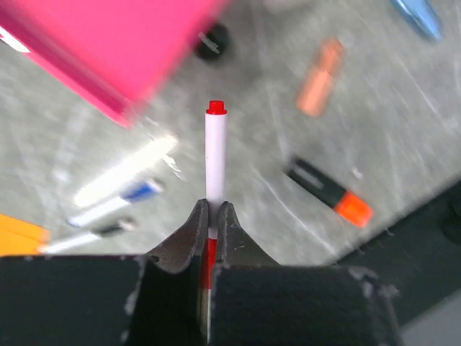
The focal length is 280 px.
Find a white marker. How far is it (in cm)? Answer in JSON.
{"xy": [149, 187], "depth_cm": 32.6}
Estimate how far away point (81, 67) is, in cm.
19.8
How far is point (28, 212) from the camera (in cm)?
32.6
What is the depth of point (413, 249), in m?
0.336
